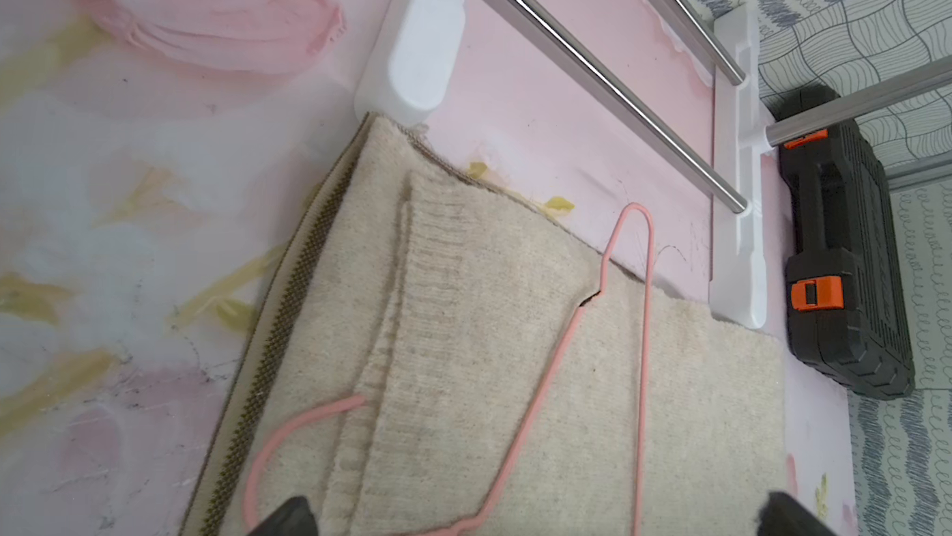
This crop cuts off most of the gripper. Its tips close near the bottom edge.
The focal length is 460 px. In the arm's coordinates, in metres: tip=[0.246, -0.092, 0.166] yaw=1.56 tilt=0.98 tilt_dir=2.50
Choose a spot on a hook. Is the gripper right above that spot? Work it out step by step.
Hook: at (265, 454)
Spot straight below the gripper: (331, 458)
Gap right in the picture: about -0.024 m
Gap up in the picture: about 0.003 m
Picture right, in the arm's axes = (cos(yaw), sin(yaw)) = (cos(1.56), sin(1.56)) = (0.011, 1.000)
Picture up, in the arm's axes = (-sin(yaw), cos(yaw)) = (-1.000, 0.011)
Move = gap right * picture right + gap up * picture up = -0.024 * (0.011, 1.000) + 0.003 * (-1.000, 0.011) = (-0.003, -0.024) m
Target = tip + move = (0.246, -0.092) + (-0.003, -0.024) = (0.243, -0.116) m
Length of the move = sqrt((-0.003)^2 + (-0.024)^2) = 0.024 m
Lined up (within 0.02 m)? 0.024 >= 0.02, so no
